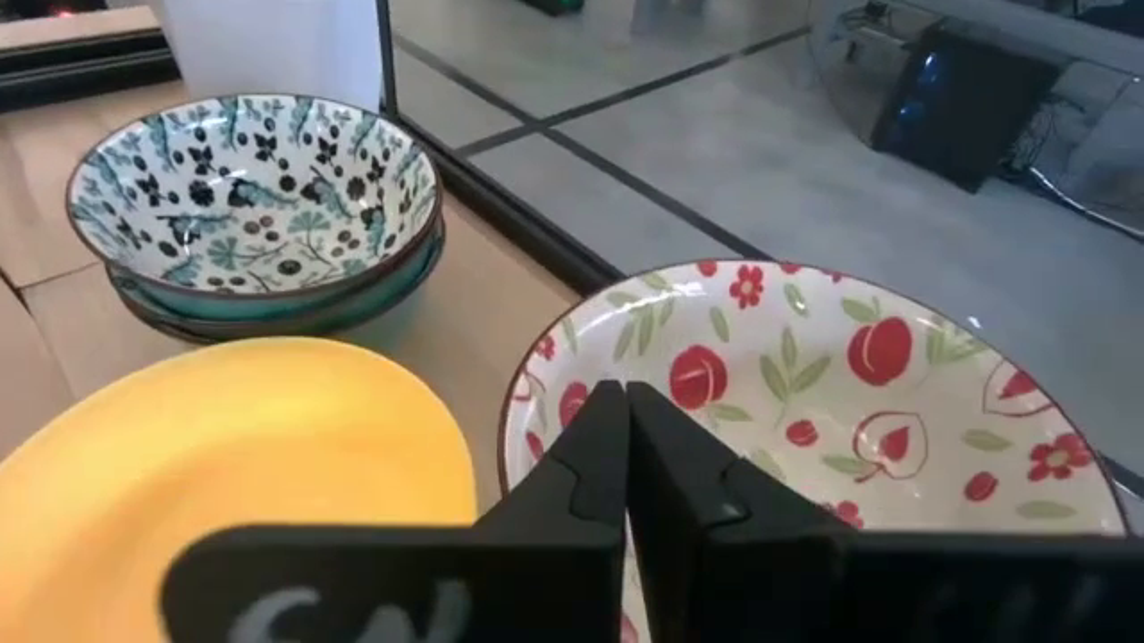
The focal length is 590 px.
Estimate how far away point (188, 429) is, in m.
0.193
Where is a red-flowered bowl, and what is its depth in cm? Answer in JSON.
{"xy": [832, 377], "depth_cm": 17.4}
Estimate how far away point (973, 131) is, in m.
2.126
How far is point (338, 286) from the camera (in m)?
0.212
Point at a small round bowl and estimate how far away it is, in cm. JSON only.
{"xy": [256, 197], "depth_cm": 32.8}
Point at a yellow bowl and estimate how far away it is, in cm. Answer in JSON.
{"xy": [288, 429], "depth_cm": 20.4}
